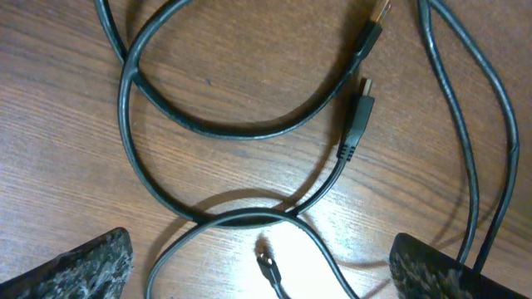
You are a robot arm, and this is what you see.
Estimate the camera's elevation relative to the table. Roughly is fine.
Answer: The camera is at 161 millimeters.
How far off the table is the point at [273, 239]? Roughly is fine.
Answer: It's 0 millimeters up.
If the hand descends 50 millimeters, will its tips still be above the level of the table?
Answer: Yes.
